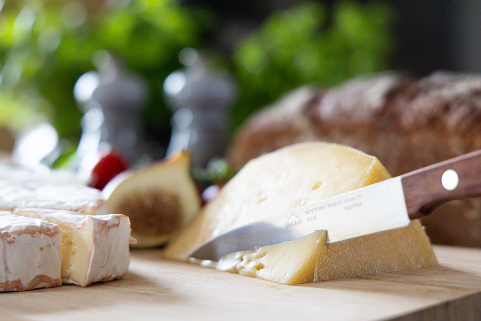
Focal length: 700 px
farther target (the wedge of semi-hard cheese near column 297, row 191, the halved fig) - The halved fig
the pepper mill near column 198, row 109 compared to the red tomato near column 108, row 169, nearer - The red tomato
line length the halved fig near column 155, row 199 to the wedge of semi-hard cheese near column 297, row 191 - 0.123 m
